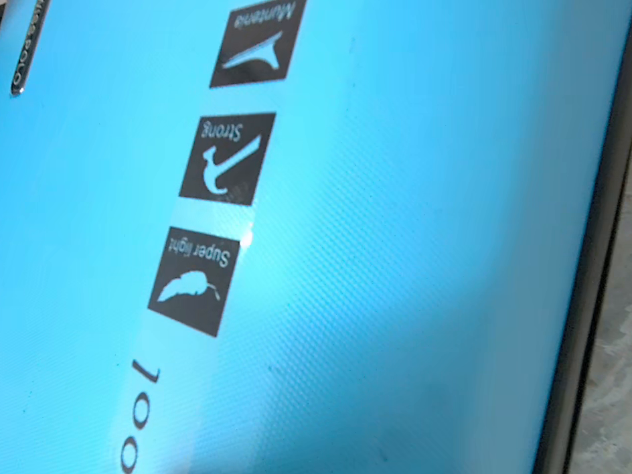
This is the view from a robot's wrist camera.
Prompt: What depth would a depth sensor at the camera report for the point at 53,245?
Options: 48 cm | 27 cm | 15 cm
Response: 15 cm

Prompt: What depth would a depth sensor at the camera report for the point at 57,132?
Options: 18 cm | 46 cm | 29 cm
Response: 18 cm

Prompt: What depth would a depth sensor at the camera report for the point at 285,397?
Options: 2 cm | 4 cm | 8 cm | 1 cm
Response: 8 cm

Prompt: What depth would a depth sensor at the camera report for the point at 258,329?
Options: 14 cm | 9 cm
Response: 9 cm

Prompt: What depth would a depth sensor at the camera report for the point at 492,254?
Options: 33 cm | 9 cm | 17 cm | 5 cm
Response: 9 cm

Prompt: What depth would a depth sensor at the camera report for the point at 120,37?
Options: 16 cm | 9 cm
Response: 16 cm

